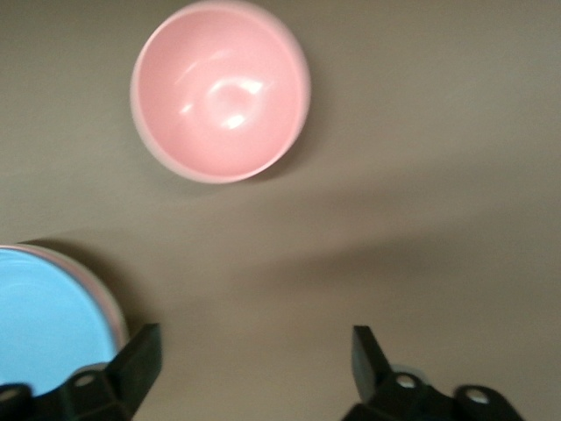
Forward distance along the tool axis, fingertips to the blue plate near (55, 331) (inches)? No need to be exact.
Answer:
About 6 inches along the axis.
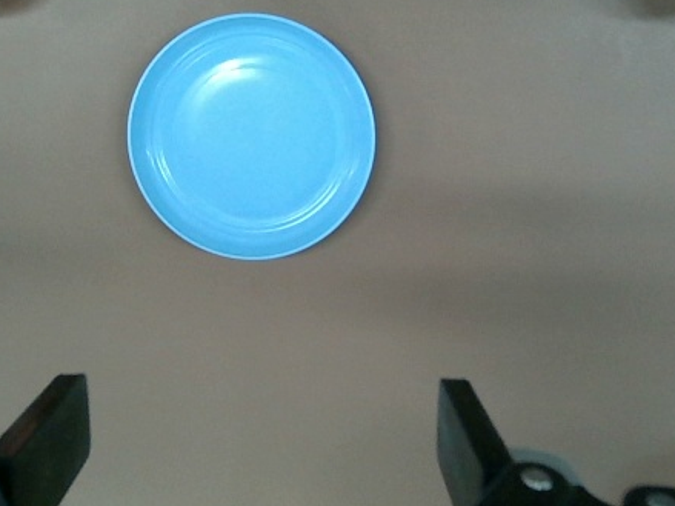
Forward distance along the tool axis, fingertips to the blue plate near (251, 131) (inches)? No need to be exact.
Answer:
About 13 inches along the axis.
